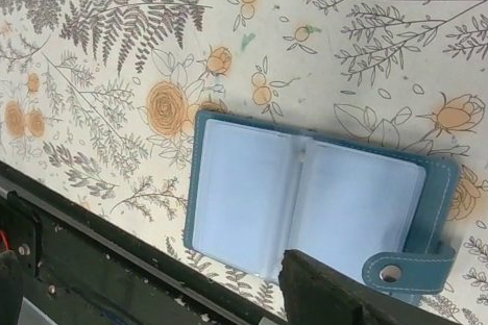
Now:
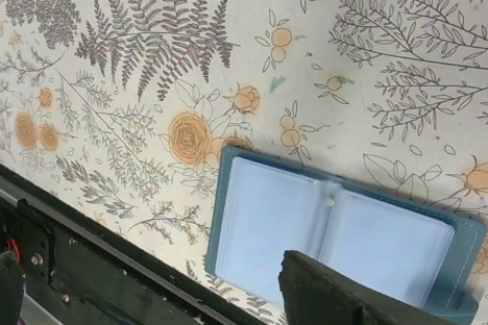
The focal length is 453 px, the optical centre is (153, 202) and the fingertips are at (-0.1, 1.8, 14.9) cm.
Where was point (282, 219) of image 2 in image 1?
[256, 181]
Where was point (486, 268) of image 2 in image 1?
[462, 213]
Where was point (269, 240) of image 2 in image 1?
[244, 205]
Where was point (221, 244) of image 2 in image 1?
[198, 214]
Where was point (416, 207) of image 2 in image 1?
[387, 152]
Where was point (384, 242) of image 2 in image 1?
[357, 193]
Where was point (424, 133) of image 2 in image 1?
[392, 75]
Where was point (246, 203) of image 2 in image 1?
[221, 168]
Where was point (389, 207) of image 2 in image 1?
[360, 155]
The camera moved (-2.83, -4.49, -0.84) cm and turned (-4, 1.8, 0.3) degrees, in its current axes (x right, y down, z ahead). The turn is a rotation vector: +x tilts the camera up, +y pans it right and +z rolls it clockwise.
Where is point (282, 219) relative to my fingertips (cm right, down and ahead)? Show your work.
Match in image 1: (256, 181)
Lens distortion: small
Without the rotation = (256, 181) rotated by (4, -1.8, -0.3) degrees = (241, 149)
Parallax in y = 149 - 219 = -70 px
Pixels from centre = 149 - 202 = -53 px
Depth = (focal length * move down - pixels from centre * move ahead) / parallax = (453 * (-4.49) - (-53) * (-0.84)) / (-70) = (-2033.97 - 44.52) / (-70) = -2078.49 / (-70) = 29.7 cm
Right of the camera = (x - centre x) * depth / focal length = (282 - 153) * 29.7 / 453 = 8.5 cm
Down from the camera = (y - centre y) * depth / focal length = (219 - 202) * 29.7 / 453 = 1.1 cm
Offset = (right, down, depth) - fingertips = (8.5, 1.1, 29.7) - (-0.1, 1.8, 14.9) = (8.6, -0.7, 14.8) cm
Is that point where the fingertips would close? no
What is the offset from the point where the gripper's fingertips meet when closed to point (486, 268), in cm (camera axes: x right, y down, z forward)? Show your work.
Match in image 1: (462, 213)
Lens distortion: small
Without the rotation = (462, 213) rotated by (4, -1.8, -0.3) degrees = (442, 180)
Parallax in y = 180 - 268 = -88 px
Pixels from centre = 180 - 202 = -22 px
Depth = (focal length * move down - pixels from centre * move ahead) / parallax = (453 * (-4.49) - (-22) * (-0.84)) / (-88) = (-2033.97 - 18.48) / (-88) = -2052.45 / (-88) = 23.3 cm
Right of the camera ≈ 17.4 cm
Down from the camera ≈ 3.5 cm
Offset = (right, down, depth) - fingertips = (17.4, 3.5, 23.3) - (-0.1, 1.8, 14.9) = (17.5, 1.7, 8.4) cm
Is that point where the fingertips would close? no
